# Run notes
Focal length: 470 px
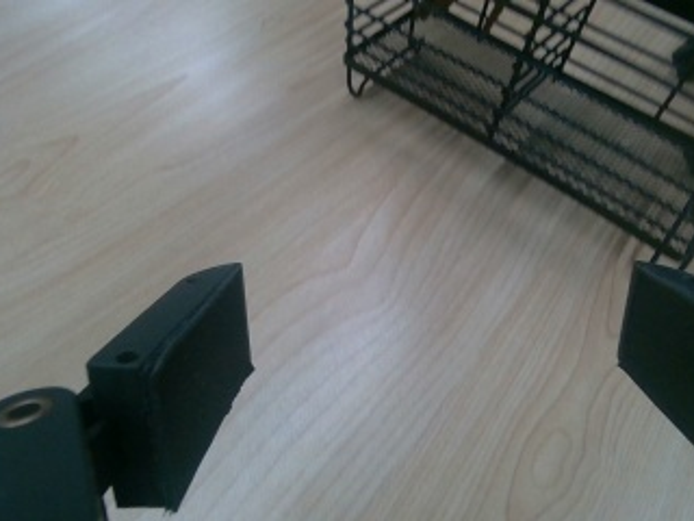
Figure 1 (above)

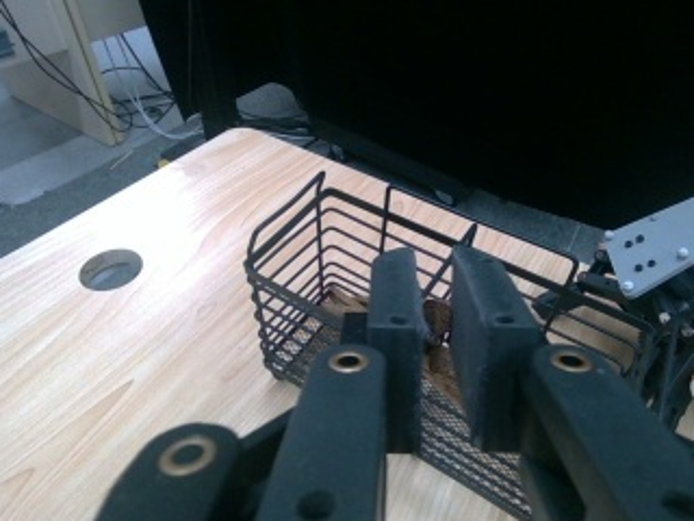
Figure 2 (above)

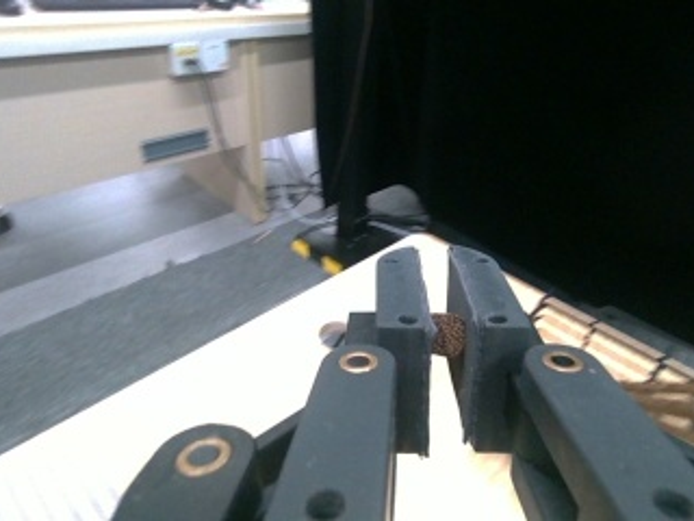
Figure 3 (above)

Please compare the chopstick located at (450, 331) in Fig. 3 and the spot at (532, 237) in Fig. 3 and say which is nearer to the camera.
the chopstick located at (450, 331) in Fig. 3
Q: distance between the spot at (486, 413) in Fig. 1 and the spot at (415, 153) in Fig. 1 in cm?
14.7 cm
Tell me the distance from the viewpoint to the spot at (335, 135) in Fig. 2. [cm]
155.1 cm
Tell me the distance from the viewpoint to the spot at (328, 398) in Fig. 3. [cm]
6.3 cm
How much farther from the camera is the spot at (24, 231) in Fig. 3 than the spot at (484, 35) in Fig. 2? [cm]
70.2 cm
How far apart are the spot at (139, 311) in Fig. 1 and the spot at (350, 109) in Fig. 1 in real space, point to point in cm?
16.2 cm
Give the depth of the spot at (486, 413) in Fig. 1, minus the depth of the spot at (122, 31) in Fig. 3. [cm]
-107.1 cm
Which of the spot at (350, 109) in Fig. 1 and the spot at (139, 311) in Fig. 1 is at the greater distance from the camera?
the spot at (350, 109) in Fig. 1
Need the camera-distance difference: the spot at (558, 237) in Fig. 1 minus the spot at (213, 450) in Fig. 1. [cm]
5.7 cm
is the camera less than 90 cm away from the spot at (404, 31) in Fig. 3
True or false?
false
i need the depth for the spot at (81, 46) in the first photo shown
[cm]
30.1 cm
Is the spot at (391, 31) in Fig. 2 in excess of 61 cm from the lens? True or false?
true
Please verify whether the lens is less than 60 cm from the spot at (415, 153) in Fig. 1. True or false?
true
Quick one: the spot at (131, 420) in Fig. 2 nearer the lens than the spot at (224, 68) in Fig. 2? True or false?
true
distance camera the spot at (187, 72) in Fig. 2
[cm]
140.7 cm
